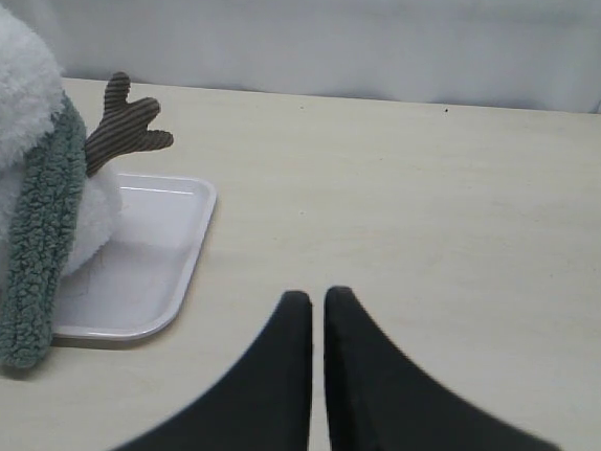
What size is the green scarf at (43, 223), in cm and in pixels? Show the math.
Physical size ≈ 16.9 cm
Edges: (16, 366), (68, 97)
Size in the image = sqrt((68 - 16)^2 + (366 - 97)^2) = 274 px
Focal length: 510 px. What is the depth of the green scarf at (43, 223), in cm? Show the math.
Depth = focal length * physical size / size in the image = 510 * 16.9 / 274 = 31.5 cm
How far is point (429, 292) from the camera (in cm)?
39.4
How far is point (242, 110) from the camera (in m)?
0.647
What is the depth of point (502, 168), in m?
0.559
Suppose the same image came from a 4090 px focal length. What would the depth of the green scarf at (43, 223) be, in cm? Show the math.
Depth = focal length * physical size / size in the image = 4090 * 16.9 / 274 = 252.3 cm
